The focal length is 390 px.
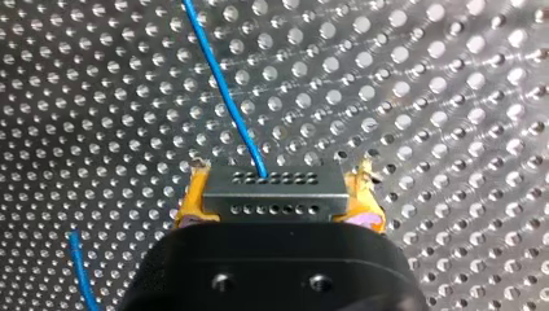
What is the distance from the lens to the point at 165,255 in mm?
79

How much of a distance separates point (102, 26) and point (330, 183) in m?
0.240

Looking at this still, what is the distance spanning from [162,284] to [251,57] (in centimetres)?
20.4

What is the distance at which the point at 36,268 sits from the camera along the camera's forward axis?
401 mm

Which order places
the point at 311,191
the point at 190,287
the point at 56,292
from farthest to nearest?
the point at 56,292, the point at 311,191, the point at 190,287

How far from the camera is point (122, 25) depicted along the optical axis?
0.905ft

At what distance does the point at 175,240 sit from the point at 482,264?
0.234 metres

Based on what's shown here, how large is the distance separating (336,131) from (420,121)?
0.051m

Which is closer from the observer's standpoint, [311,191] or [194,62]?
[311,191]

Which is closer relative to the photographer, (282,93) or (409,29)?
(409,29)

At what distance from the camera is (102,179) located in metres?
0.329

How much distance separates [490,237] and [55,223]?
0.363 meters

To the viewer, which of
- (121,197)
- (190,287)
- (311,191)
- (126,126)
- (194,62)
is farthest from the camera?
(121,197)

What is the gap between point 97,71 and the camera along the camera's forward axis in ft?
0.968

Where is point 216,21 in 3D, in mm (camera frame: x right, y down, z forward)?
(-37, -90, 253)

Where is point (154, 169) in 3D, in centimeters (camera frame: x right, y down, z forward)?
(-9.4, 0.7, 30.8)

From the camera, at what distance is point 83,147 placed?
0.324 m

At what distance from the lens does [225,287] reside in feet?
0.241

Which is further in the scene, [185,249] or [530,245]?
[530,245]

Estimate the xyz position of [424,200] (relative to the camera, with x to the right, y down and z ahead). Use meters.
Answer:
(0.097, 0.026, 0.249)

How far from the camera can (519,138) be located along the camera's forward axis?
8.66 inches

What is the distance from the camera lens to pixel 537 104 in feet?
0.695

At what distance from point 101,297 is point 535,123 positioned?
0.385 metres
